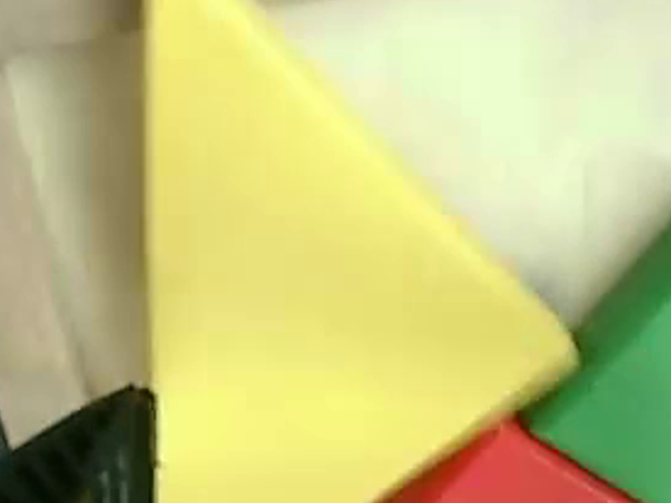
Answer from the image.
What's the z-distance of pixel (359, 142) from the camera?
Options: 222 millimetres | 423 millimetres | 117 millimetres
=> 117 millimetres
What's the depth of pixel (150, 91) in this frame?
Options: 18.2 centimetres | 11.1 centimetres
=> 11.1 centimetres
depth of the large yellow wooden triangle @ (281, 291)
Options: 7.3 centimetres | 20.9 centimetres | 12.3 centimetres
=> 12.3 centimetres
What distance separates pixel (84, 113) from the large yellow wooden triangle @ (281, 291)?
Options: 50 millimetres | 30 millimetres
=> 30 millimetres
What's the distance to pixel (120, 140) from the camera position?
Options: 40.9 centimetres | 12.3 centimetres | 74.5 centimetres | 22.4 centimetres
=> 12.3 centimetres
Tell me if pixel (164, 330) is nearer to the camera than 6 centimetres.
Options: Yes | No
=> No
